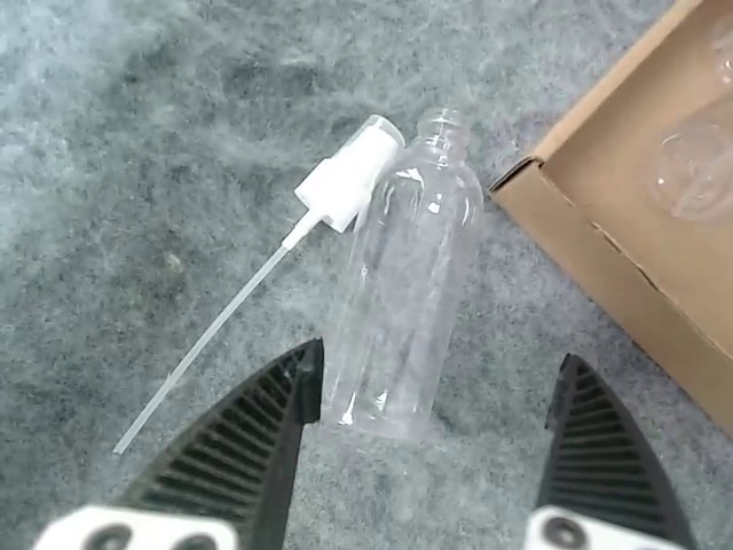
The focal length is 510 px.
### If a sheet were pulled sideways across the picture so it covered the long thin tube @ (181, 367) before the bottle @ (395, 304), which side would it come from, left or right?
left

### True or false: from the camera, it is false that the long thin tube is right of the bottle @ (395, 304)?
true

